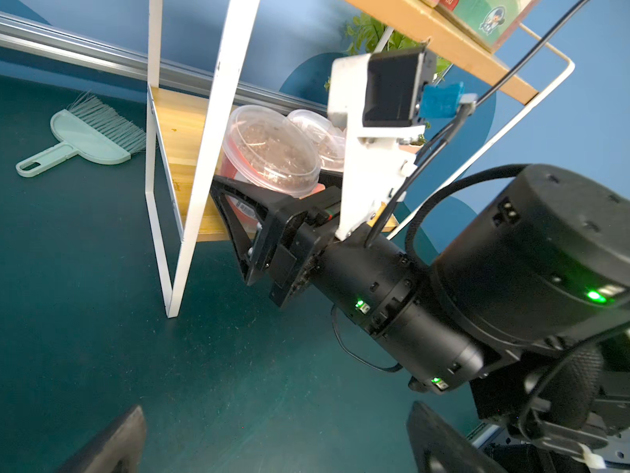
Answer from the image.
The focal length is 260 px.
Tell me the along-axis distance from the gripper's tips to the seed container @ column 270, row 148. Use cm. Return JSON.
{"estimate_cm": 13.9}
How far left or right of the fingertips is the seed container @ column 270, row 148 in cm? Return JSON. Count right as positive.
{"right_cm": -0.4}
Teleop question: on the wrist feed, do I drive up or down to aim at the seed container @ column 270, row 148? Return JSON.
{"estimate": "up"}
